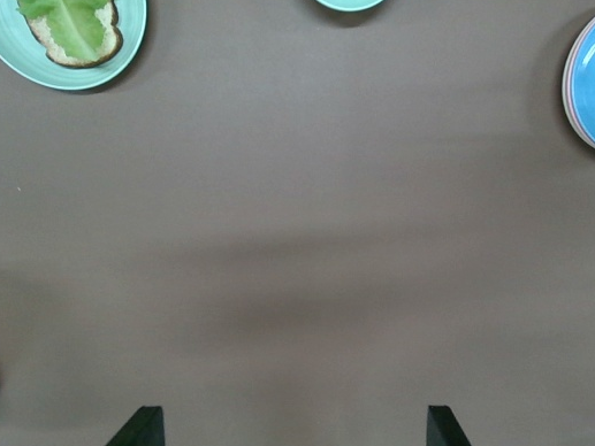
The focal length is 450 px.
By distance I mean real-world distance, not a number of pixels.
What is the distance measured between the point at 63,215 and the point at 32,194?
4.7 centimetres

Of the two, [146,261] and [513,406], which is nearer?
[146,261]

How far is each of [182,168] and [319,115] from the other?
19.4 centimetres

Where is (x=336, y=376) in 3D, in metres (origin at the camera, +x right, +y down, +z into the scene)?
(0.060, 0.235, 0.666)

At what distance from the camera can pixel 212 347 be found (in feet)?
2.161

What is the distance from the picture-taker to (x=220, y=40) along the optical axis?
57.4 cm

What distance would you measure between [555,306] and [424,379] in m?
0.227

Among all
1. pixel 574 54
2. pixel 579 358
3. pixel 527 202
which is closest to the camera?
pixel 574 54

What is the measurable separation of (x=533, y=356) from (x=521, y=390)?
0.195 ft

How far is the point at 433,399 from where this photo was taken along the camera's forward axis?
67.3cm

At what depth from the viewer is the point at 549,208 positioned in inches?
24.03

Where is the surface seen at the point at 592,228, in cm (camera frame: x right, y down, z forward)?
(42.5, 0.7, 61.5)

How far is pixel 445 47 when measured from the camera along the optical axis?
0.571 meters

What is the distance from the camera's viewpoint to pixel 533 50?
1.868ft

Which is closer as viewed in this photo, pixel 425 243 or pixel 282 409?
pixel 425 243

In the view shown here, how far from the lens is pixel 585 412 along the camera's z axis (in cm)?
67.6

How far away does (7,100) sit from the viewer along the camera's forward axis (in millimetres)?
592

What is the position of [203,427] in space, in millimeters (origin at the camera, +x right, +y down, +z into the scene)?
(-147, 319, 687)

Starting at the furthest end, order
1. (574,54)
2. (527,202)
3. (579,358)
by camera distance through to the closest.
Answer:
(579,358), (527,202), (574,54)

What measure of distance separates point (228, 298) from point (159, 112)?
267 millimetres

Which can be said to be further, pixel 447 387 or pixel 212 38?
pixel 447 387

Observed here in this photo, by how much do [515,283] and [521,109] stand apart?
0.246 meters

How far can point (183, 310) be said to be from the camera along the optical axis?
0.647 meters
